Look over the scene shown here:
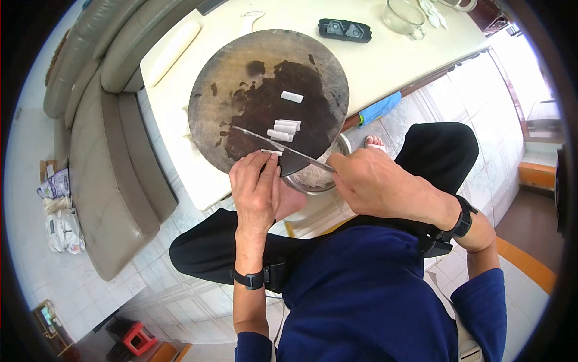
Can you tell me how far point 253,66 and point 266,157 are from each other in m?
0.18

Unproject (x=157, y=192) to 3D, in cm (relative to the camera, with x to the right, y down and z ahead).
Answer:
(-67.9, 0.8, 79.5)

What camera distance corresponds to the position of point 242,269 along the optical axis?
30.6 cm

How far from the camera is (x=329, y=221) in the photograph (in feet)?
2.73

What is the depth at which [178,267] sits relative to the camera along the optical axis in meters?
0.37

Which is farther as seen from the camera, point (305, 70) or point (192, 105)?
point (192, 105)

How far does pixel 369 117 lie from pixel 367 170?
0.56 meters

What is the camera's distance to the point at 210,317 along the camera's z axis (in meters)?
1.12

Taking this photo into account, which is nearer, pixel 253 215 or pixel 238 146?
pixel 253 215

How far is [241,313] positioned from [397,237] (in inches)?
13.77

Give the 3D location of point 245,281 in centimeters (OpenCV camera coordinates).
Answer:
(-7.8, 16.7, 30.5)

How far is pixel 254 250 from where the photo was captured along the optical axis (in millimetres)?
304

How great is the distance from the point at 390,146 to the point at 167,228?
4.421ft

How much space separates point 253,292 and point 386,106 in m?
0.74

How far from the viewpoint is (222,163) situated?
12.74 inches

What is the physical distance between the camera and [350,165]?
184mm

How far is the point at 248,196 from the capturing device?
26.4 cm

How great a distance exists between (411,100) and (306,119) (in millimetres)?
760

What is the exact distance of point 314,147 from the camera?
29.5cm

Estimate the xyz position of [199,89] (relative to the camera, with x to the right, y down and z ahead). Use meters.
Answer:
(-0.182, -0.209, 0.311)
